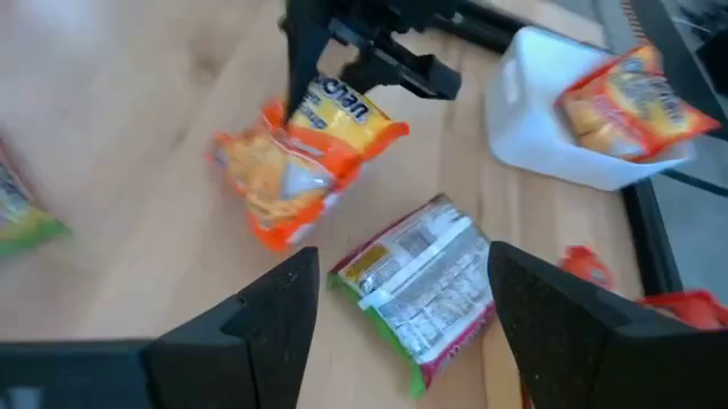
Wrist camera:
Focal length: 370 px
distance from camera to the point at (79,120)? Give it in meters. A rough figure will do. Around 0.31 m.
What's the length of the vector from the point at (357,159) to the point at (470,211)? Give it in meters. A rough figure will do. Just about 0.17 m.
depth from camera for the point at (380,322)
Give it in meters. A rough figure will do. Roughly 0.28 m from the viewpoint.
